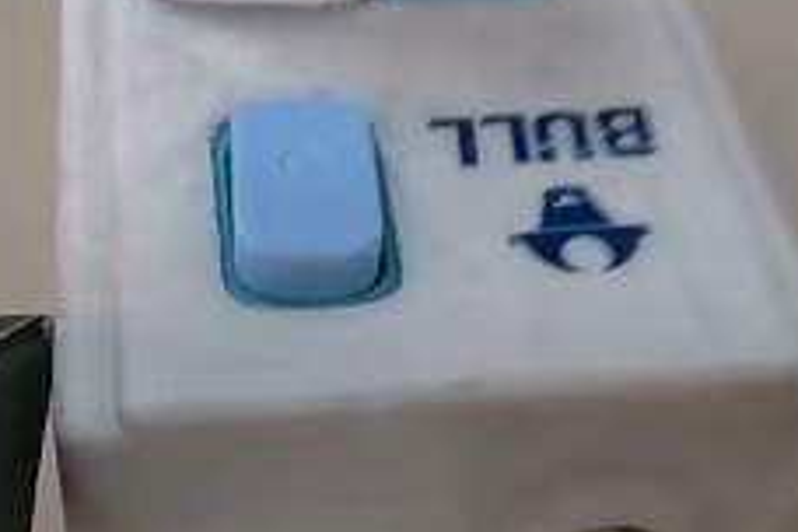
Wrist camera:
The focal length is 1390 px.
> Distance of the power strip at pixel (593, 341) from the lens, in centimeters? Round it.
9 cm
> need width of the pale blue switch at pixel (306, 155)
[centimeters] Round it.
1 cm
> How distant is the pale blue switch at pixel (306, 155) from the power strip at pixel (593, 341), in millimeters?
24 mm
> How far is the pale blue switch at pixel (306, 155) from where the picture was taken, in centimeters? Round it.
10 cm
